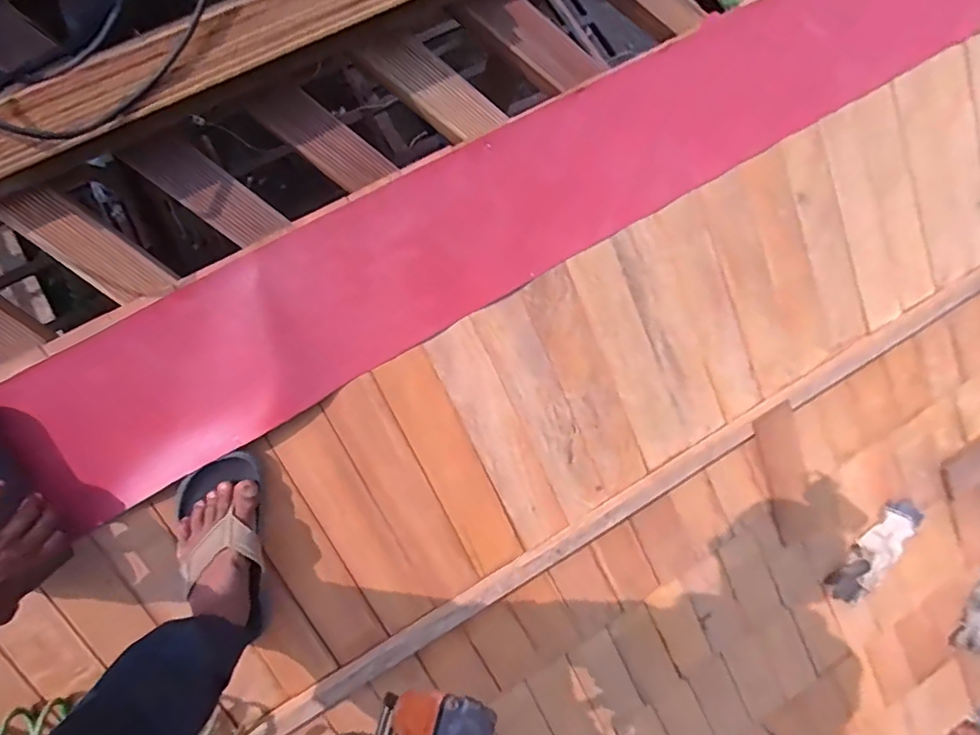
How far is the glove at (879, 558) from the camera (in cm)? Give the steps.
Edges: (914, 505), (833, 600)
Actual span ≈ 22.9 cm
Apparent span = √((914 - 833)² + (600 - 505)²) = 125 px
Focal length ≈ 550 px
Depth = focal length × actual span / apparent span = 550 × 22.9 / 125 = 100.8 cm
